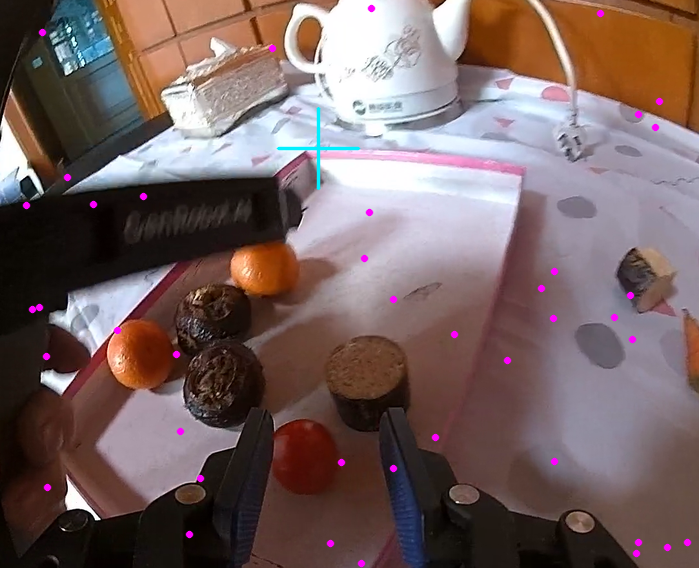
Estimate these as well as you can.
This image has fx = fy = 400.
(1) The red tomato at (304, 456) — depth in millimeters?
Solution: 140 millimetres
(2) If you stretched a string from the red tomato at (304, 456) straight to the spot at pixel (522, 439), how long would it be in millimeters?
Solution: 93 millimetres
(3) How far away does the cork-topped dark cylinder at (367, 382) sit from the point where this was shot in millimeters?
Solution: 155 millimetres
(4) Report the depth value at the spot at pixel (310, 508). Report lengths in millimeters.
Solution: 144 millimetres
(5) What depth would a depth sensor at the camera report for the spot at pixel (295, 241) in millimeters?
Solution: 283 millimetres
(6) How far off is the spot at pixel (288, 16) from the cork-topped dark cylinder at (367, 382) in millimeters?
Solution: 718 millimetres
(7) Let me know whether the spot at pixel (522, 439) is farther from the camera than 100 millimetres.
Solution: yes
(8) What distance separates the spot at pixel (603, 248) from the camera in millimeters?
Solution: 221 millimetres
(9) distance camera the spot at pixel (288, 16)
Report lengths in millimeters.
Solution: 613 millimetres
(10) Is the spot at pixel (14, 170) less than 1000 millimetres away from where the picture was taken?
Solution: no
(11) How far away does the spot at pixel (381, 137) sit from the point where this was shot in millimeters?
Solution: 400 millimetres
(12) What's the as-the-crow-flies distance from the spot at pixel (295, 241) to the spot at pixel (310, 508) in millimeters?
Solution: 187 millimetres
